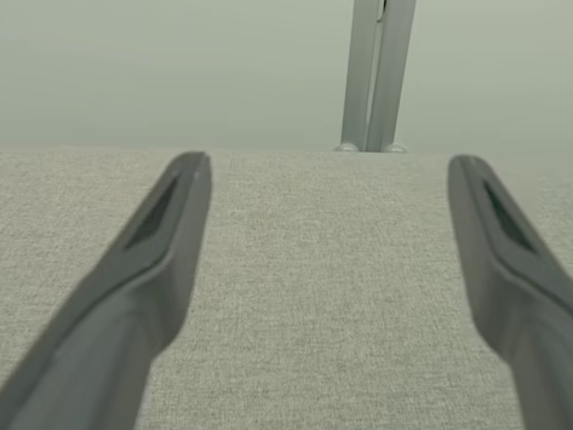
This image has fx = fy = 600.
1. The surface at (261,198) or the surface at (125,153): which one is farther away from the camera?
The surface at (125,153)
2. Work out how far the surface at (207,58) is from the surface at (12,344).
0.536 m
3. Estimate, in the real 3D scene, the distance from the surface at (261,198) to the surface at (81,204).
0.124 m
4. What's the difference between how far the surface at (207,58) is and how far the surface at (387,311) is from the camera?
0.434 m
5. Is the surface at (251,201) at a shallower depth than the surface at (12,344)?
No
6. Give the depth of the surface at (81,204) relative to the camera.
0.414 m
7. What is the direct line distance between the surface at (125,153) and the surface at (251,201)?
0.137 m
